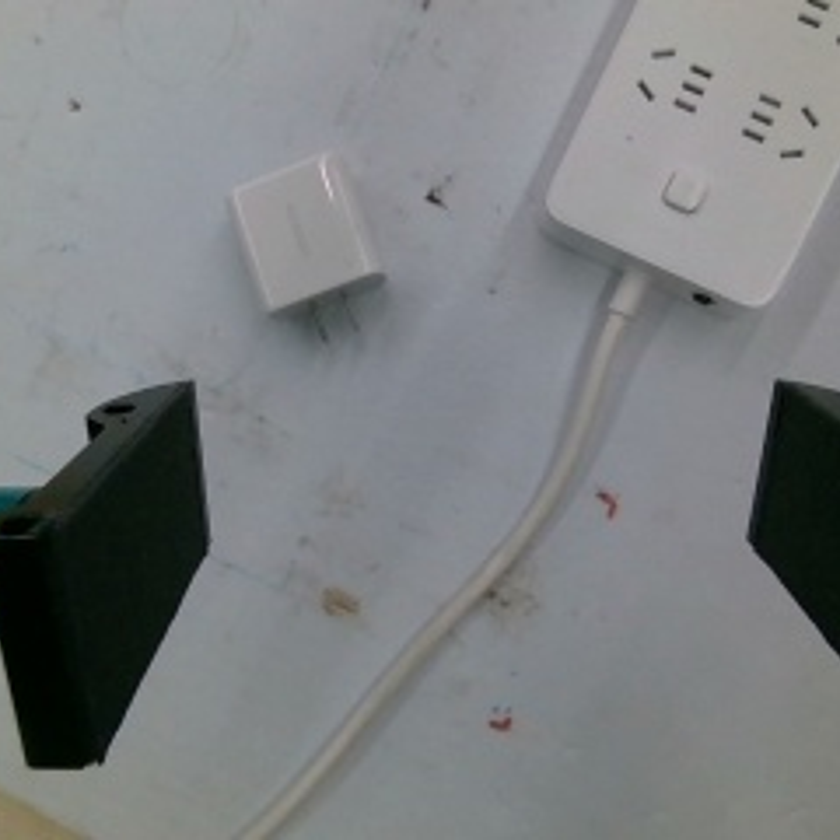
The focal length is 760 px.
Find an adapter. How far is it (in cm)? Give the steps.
Pixel: (306, 229)
Edges: (279, 172), (324, 293)
Apparent span = √((324 − 279)² + (293 − 172)²) = 129 px
True span ≈ 4.8 cm
Distance = focal length × true span ÷ apparent span = 760 × 4.8 ÷ 129 = 28.3 cm
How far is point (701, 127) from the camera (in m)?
0.258
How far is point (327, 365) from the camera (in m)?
0.303
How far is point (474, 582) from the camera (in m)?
0.297
